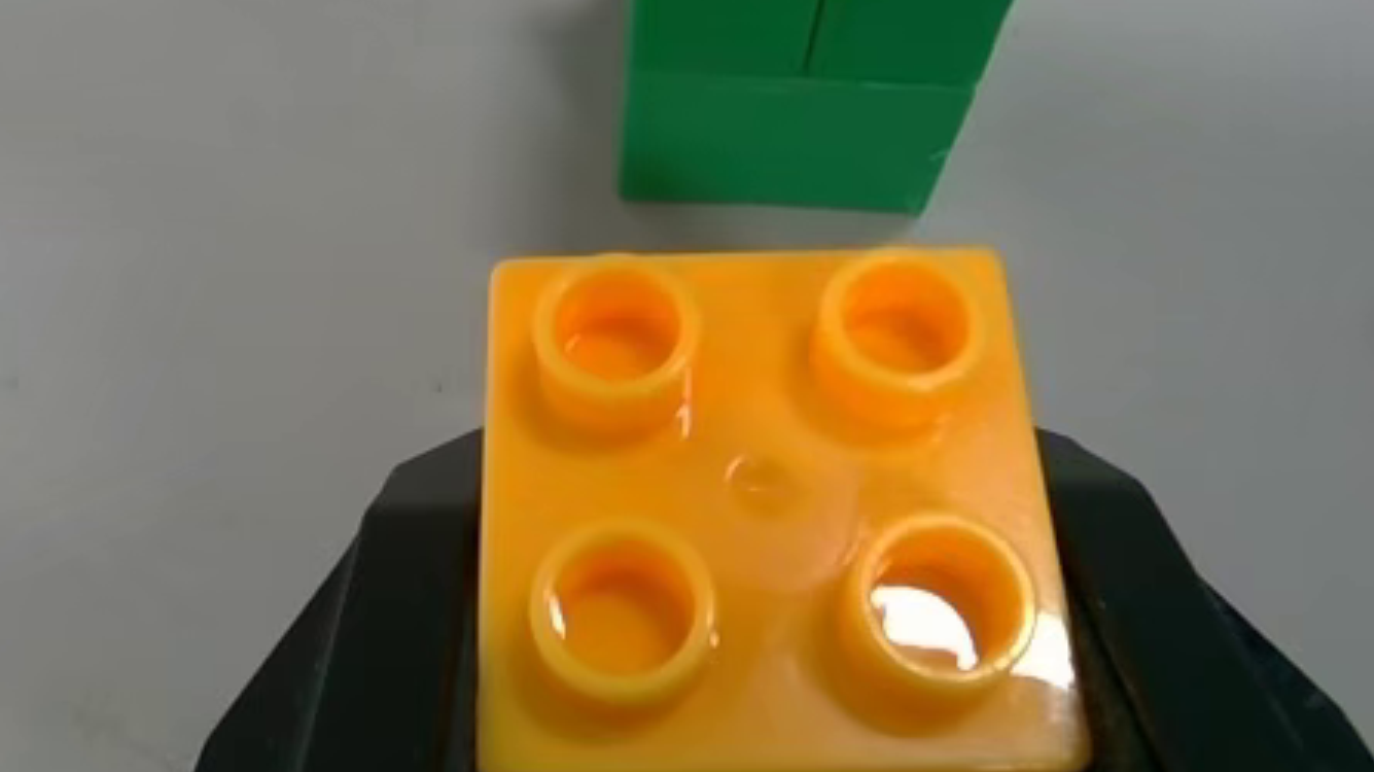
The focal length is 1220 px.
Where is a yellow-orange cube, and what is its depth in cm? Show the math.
Position in the image: (773, 594)
Edge pixels: (482, 563), (1053, 545)
Apparent span = √((1053 − 482)² + (563 − 545)²) = 571 px
Physical span ≈ 3.4 cm
Depth = focal length × physical span / apparent span = 1220 × 3.4 / 571 = 7.3 cm
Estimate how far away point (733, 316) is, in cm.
7.9
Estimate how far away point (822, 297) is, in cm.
7.8
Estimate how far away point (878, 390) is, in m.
0.073
